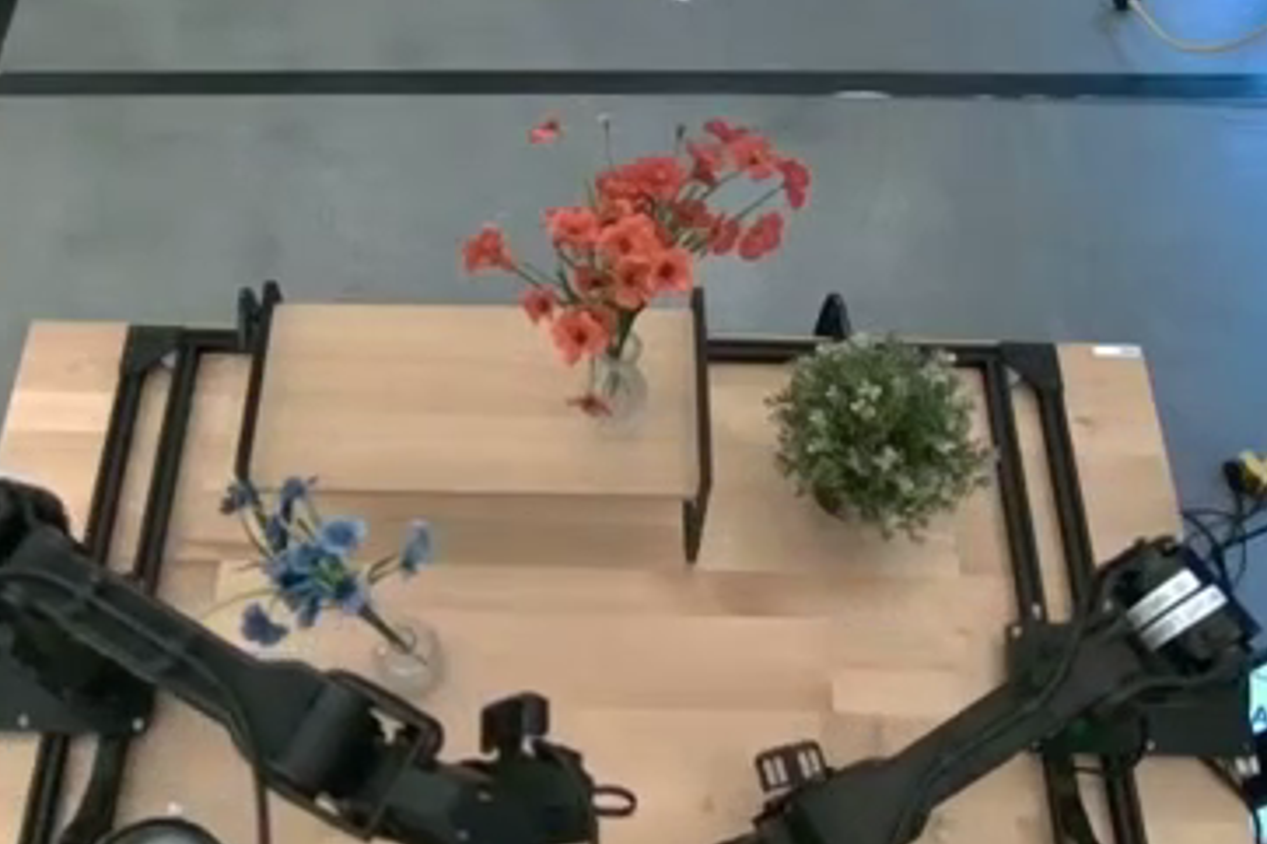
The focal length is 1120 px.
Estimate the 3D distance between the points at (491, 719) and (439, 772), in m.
0.15
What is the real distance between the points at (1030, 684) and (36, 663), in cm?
73.9
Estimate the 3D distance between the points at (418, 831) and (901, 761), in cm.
30.9
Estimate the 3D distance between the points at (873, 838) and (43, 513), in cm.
55.5
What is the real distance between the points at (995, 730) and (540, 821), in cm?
28.4
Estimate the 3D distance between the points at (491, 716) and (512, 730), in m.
0.03
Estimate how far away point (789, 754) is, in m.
0.92
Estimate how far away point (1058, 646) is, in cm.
66.1
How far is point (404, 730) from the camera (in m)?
0.66
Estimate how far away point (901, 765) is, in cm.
71.0
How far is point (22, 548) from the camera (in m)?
0.64
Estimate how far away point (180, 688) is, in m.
0.63
